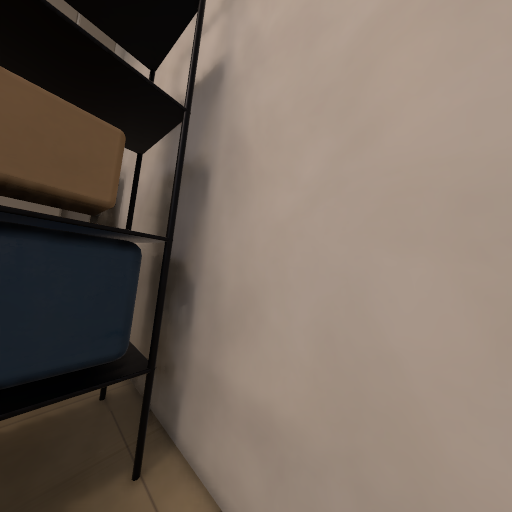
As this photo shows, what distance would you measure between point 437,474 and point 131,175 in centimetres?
175.2

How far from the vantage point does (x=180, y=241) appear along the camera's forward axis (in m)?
0.759

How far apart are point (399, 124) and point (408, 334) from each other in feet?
1.126

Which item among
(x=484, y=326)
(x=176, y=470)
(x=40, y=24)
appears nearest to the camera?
(x=484, y=326)

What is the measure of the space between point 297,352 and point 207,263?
1.254ft

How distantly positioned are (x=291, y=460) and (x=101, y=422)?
711 mm

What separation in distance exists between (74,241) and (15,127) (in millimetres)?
248

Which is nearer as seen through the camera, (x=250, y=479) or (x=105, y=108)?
(x=250, y=479)

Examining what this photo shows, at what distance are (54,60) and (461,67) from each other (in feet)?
2.752

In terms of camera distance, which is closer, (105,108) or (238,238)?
(238,238)

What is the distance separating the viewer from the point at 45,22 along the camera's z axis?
38.5cm

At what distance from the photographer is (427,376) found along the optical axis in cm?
26.4

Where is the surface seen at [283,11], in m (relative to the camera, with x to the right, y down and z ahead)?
(0.078, -0.693, 0.536)

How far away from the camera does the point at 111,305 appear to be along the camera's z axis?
49.3 centimetres

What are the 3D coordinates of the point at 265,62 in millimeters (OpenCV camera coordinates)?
(28, -572, 560)

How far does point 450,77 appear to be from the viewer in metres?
0.286

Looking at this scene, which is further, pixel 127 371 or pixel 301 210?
pixel 127 371

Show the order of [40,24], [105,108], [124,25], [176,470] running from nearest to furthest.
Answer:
[40,24], [176,470], [105,108], [124,25]

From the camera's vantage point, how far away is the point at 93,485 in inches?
19.21

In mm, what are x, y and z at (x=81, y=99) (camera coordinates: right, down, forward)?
(-528, -473, 572)

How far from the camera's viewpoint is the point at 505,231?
0.235 metres

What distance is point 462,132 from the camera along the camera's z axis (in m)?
0.271

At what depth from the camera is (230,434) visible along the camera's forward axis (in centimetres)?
47.7
